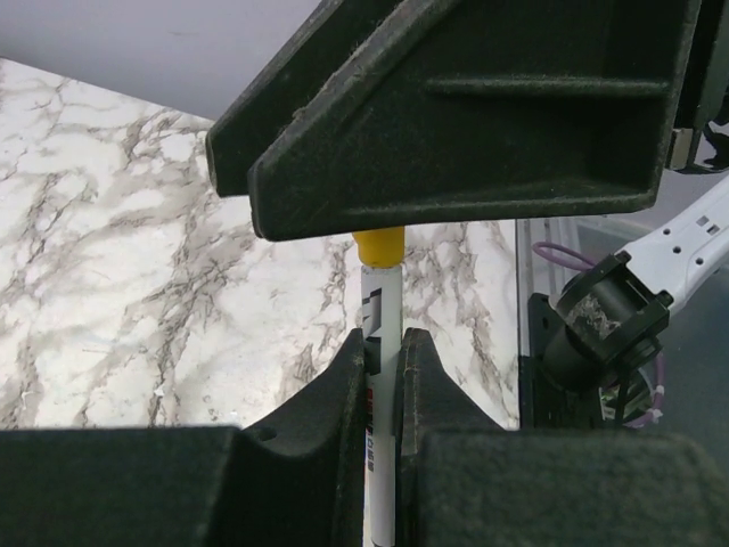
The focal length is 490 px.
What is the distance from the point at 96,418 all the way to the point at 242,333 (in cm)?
12.8

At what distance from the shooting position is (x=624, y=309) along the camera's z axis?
37.8cm

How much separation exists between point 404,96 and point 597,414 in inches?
18.25

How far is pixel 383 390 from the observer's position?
0.325 feet

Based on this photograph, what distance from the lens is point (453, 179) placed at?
0.323 feet

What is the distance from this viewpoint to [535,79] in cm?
9.5

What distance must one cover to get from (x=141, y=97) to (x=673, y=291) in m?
0.699

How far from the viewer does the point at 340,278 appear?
1.723 feet

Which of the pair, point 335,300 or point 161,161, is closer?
point 335,300

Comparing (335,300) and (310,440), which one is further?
(335,300)

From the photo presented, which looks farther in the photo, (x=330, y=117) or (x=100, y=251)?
(x=100, y=251)

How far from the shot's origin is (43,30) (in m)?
0.676

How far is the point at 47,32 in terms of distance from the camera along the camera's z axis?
678mm

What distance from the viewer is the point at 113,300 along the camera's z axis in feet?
1.509

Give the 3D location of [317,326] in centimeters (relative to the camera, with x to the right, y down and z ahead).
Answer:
(-4.4, 5.1, 48.0)

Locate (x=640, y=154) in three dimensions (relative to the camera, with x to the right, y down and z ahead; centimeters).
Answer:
(6.0, -2.6, 10.1)

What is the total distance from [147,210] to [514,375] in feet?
1.364
